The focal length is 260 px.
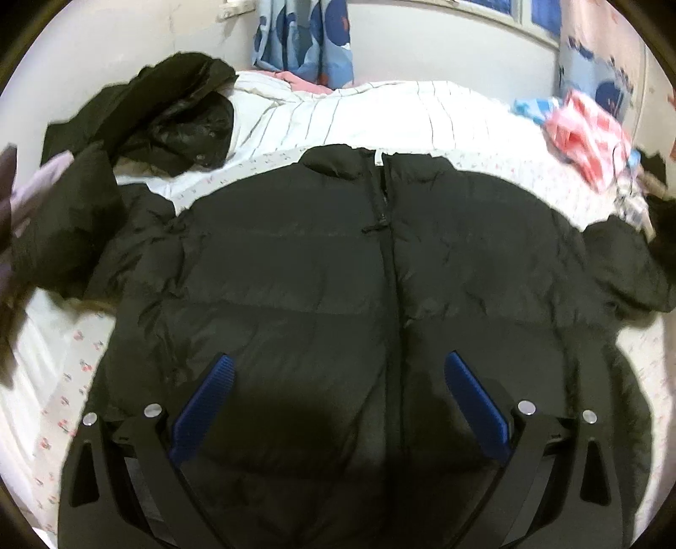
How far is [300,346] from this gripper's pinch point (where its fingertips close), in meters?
0.039

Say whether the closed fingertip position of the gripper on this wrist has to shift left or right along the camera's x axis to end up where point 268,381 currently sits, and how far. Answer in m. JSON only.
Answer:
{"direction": "left", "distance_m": 0.041}

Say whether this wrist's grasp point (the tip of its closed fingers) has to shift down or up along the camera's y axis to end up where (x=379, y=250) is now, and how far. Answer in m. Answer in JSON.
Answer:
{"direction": "up", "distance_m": 0.067}

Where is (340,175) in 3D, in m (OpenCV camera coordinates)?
(0.003, -0.150, 0.342)

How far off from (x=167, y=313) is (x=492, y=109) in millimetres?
876

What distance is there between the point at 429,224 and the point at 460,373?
0.697 feet

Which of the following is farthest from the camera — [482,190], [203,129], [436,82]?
[436,82]

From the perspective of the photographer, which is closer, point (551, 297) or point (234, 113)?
point (551, 297)

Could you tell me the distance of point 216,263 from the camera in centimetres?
20.6

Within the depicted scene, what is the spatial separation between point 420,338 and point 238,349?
0.390 ft

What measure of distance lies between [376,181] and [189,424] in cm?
35.4

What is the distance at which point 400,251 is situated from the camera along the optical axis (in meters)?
0.240

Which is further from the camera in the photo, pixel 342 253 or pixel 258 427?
pixel 342 253

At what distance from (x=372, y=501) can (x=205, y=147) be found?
0.598 metres

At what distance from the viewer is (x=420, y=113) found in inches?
20.85

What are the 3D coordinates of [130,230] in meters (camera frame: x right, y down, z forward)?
(-0.211, -0.054, 0.198)

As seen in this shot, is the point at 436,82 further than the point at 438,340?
Yes

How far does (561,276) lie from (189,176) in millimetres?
632

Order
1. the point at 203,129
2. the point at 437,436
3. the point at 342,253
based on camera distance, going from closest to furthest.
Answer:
1. the point at 437,436
2. the point at 342,253
3. the point at 203,129

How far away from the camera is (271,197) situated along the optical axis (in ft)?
0.980

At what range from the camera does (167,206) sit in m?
0.254

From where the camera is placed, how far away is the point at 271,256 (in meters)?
0.223

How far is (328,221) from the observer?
0.282 metres

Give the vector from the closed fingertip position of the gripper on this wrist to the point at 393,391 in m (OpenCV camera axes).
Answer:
(0.033, 0.030, 0.013)

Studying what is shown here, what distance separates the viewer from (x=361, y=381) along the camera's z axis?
14.8 centimetres

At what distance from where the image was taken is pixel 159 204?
24.5cm

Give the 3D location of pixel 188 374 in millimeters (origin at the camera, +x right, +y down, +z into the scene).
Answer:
(-96, 58, 141)
